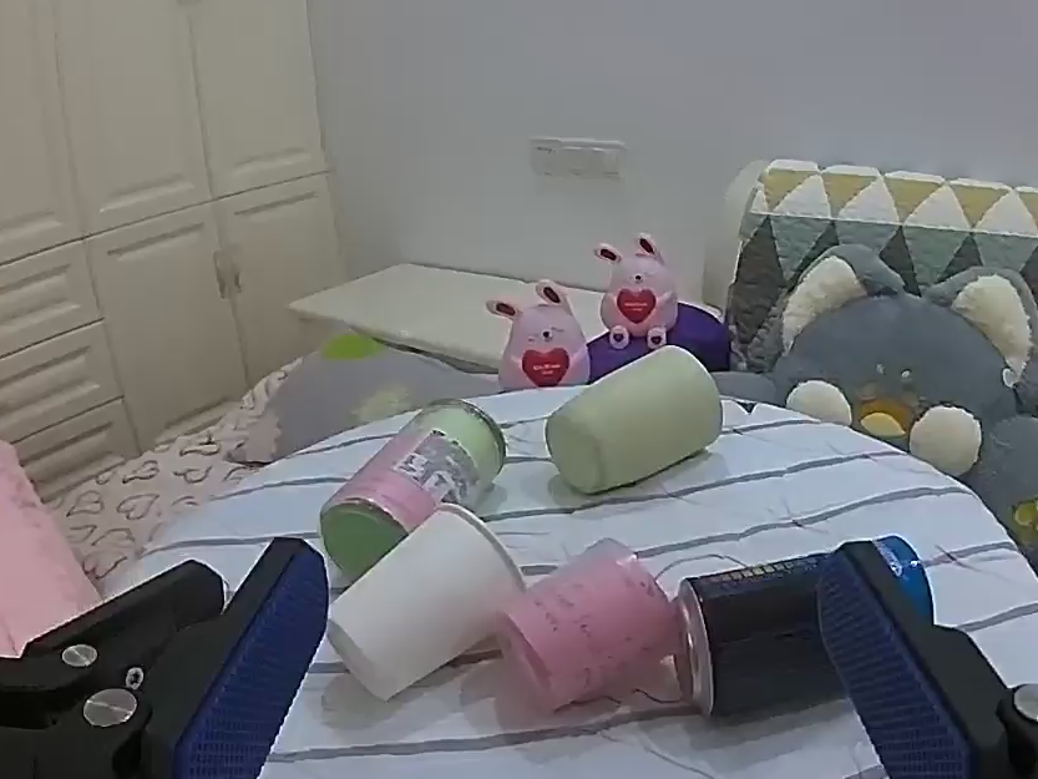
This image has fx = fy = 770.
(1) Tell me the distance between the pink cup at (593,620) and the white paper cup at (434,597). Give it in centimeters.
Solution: 7.7 cm
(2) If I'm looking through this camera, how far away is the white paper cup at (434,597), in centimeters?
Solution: 34.0 cm
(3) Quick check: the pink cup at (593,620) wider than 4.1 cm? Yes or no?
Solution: yes
